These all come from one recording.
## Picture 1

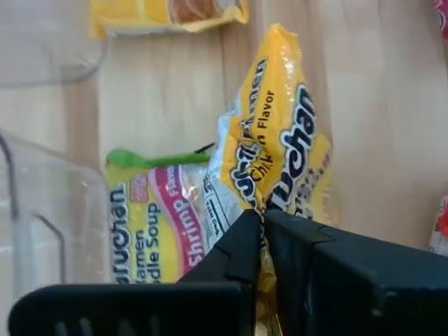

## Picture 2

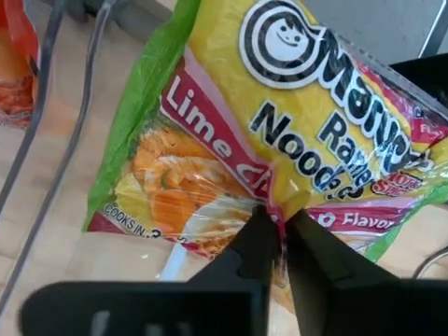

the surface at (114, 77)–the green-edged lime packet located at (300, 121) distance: 13.7 cm
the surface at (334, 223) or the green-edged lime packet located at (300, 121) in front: the green-edged lime packet located at (300, 121)
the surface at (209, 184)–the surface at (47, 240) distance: 13.8 cm
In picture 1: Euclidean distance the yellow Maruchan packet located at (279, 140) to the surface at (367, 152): 13.2 cm
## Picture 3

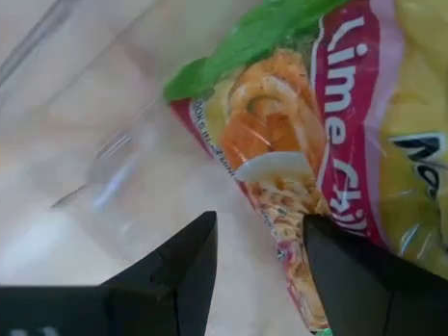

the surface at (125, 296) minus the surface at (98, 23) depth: -8.4 cm
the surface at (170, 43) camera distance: 12.0 cm
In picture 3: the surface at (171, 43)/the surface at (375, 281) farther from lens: the surface at (171, 43)
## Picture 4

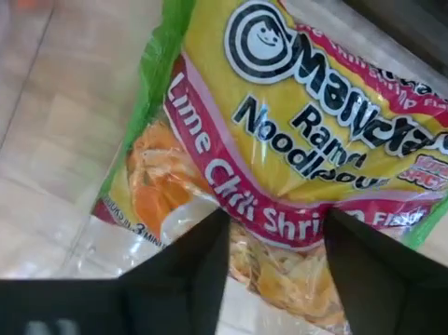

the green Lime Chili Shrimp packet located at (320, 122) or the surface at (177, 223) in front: the green Lime Chili Shrimp packet located at (320, 122)
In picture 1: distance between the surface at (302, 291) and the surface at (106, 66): 23.3 cm
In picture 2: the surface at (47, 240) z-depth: 18.6 cm
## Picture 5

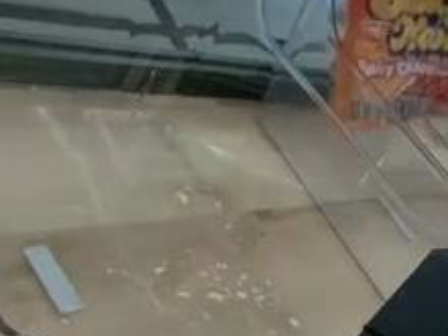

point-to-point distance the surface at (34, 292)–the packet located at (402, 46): 24.3 cm
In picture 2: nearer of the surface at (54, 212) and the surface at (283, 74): the surface at (283, 74)
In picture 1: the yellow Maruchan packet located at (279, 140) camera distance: 11.2 cm
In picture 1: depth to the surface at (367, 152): 21.5 cm
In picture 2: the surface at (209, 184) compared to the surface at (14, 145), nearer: the surface at (209, 184)
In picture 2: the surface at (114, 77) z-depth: 18.2 cm
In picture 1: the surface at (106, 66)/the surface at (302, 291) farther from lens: the surface at (106, 66)
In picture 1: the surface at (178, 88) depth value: 23.3 cm
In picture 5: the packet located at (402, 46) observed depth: 38.9 cm
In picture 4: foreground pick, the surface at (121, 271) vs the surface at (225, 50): the surface at (225, 50)
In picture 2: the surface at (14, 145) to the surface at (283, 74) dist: 16.5 cm
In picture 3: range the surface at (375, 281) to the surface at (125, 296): 4.8 cm
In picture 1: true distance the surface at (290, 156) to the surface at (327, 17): 16.9 cm
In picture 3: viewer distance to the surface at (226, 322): 16.5 cm
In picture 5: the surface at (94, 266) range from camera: 29.2 cm
